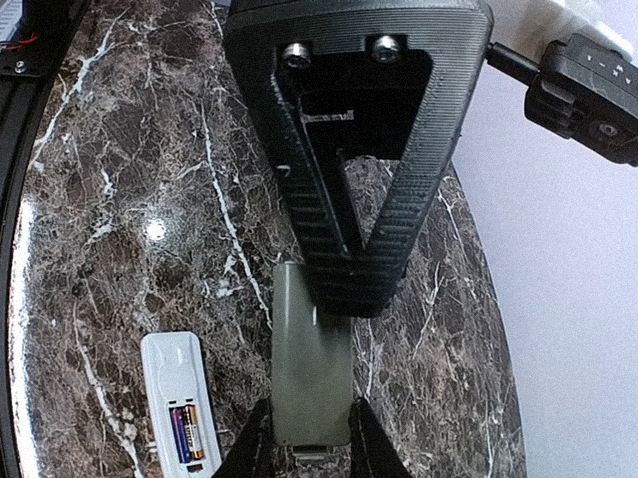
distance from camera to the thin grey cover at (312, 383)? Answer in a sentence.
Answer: In this image, the depth of the thin grey cover at (312, 383) is roughly 0.09 metres.
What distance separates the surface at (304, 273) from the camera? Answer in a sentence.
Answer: The surface at (304, 273) lies at roughly 0.10 metres from the camera.
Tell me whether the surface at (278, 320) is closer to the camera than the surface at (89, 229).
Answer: yep
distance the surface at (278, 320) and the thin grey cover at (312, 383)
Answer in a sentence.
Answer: The distance of the surface at (278, 320) from the thin grey cover at (312, 383) is about 0.02 metres.
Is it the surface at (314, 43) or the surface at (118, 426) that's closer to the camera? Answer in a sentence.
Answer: Weighing the surface at (314, 43) against the surface at (118, 426) for camera distance, the nearer is the surface at (314, 43).
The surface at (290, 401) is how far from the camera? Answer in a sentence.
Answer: Measured from the camera, the surface at (290, 401) is 0.09 metres away.
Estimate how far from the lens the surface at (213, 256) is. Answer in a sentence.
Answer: The distance between the lens and the surface at (213, 256) is 0.31 metres.
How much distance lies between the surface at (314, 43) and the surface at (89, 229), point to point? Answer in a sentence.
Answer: A straight line from the surface at (314, 43) to the surface at (89, 229) would be 0.27 metres long.
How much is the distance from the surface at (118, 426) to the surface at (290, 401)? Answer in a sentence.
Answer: The distance of the surface at (118, 426) from the surface at (290, 401) is about 0.21 metres.
